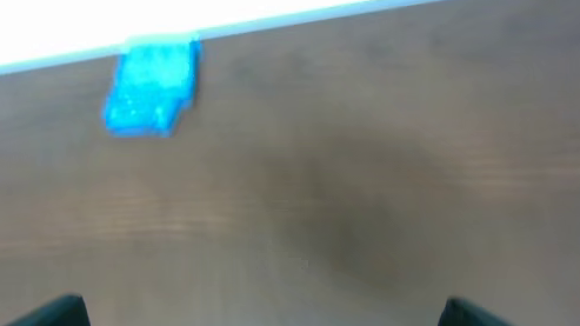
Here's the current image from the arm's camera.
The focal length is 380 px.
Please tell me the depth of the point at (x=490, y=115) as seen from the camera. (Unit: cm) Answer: 50.8
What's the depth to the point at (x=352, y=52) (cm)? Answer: 59.0
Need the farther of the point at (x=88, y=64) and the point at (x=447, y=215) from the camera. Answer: point at (x=88, y=64)
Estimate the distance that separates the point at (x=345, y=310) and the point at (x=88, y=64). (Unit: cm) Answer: 56.8
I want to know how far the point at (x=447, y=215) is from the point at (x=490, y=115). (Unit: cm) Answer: 15.6
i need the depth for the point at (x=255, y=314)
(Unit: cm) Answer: 40.0
